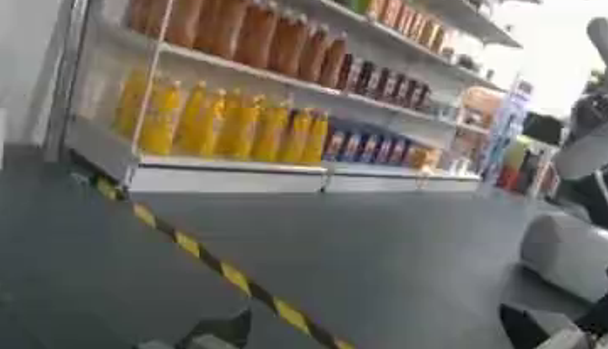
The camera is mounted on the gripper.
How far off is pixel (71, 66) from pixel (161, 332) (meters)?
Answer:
approximately 1.172 m
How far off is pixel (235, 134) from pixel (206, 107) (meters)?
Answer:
approximately 0.180 m
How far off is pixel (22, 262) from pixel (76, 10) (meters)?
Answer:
approximately 1.005 m
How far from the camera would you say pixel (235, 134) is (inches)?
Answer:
approximately 83.2 in
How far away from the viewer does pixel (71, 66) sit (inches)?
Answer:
approximately 71.8 in
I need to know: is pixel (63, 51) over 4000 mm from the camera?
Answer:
no
